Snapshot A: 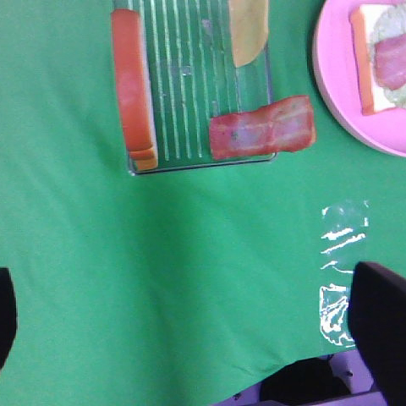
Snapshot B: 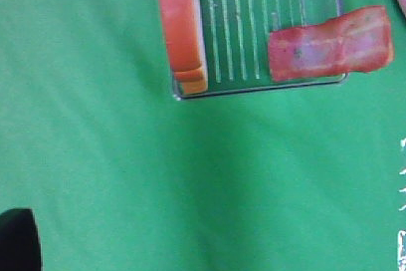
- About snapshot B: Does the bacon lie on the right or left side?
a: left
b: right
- b
